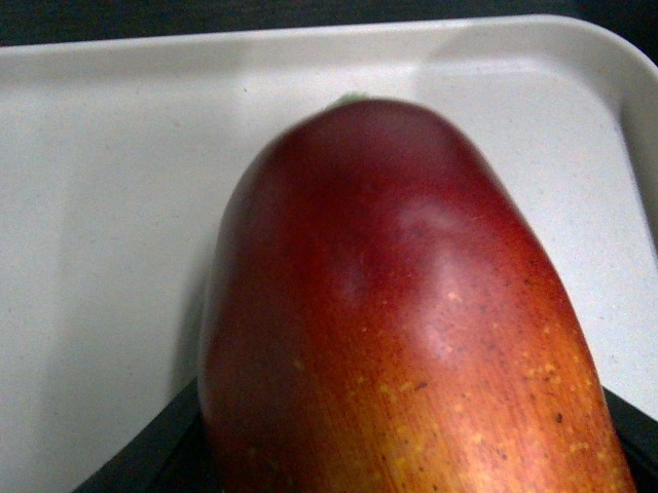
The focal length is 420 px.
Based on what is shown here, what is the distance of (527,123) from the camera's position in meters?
0.12

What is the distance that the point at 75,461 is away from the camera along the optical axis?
0.294 ft

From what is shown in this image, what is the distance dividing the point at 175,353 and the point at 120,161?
0.06 meters

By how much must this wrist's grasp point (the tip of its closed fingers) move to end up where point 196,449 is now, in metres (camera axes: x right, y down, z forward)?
(-0.036, 0.015, -0.021)

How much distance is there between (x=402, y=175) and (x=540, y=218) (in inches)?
2.55

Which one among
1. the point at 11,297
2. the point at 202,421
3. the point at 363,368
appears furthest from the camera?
the point at 11,297

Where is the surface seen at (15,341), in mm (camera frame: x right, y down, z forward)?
(-81, 22, 103)

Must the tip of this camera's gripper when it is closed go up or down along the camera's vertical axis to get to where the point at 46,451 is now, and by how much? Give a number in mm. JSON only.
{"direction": "down", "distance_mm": 24}

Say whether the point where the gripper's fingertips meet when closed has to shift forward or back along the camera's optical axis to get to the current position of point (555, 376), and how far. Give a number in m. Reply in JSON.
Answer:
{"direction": "back", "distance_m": 0.038}

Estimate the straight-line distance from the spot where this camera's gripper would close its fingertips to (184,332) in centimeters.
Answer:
4.8

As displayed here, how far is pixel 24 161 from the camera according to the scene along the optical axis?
4.57 inches

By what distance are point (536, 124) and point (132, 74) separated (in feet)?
0.39

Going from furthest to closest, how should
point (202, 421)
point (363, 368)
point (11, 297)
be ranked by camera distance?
point (11, 297) → point (202, 421) → point (363, 368)

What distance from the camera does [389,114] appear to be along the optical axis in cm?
7.2

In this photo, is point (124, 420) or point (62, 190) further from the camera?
point (62, 190)

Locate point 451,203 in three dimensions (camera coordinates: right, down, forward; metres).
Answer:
(0.017, -0.008, 0.064)

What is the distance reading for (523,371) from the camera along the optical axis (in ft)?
0.20

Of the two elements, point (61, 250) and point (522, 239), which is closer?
point (522, 239)

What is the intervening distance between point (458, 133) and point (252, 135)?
6.4 cm

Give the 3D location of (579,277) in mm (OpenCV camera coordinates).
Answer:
(63, 6, 107)

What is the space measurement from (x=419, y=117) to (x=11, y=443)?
11.7 cm

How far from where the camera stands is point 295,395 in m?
0.06

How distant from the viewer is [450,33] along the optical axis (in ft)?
0.39

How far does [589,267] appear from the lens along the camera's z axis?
0.11 m

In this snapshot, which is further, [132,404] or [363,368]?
[132,404]

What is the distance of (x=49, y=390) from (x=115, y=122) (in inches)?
2.93

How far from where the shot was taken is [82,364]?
4.02 inches
